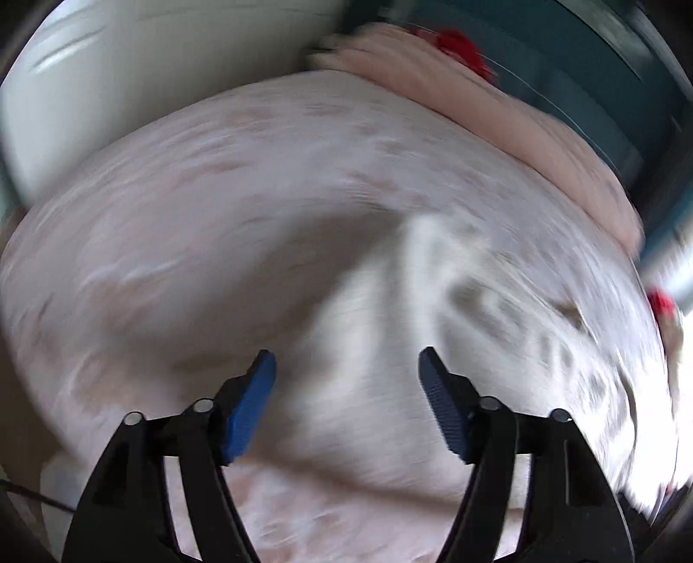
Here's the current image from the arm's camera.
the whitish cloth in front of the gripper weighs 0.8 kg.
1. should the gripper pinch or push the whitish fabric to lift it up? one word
pinch
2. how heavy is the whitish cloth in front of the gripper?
it weighs 0.8 kg.
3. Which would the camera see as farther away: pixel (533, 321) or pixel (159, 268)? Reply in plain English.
It would be pixel (533, 321).
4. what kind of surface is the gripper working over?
it's over what looks like a bed with a pale patterned cover.
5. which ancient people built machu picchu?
the inca
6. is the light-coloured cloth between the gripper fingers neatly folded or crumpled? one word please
crumpled
